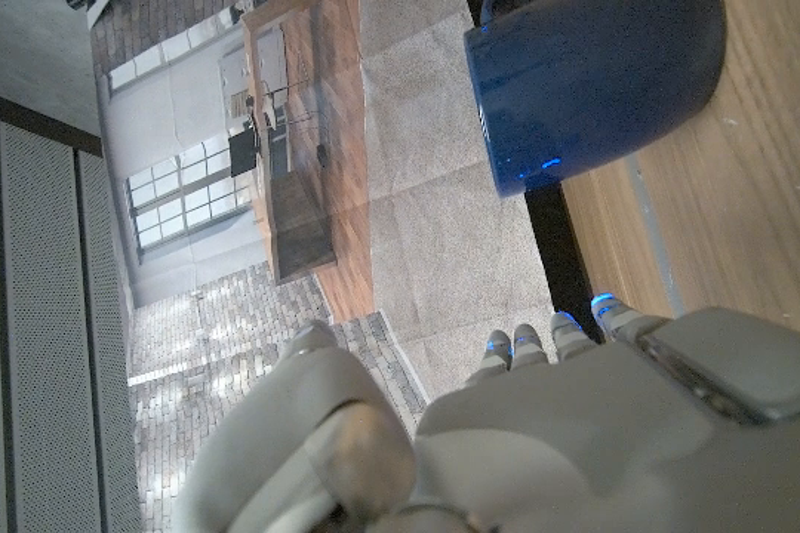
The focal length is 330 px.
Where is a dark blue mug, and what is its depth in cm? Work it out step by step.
Location: (597, 82)
Edges: (479, 109), (725, 48)
Size in pixels = √((725 − 479)² + (109 − 48)²) = 253 px
Physical size ≈ 10.6 cm
Depth = focal length × physical size ÷ size in pixels = 330 × 10.6 ÷ 253 = 13.8 cm
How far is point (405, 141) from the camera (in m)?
0.530
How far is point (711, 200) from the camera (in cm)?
17.2
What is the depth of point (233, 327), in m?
0.578
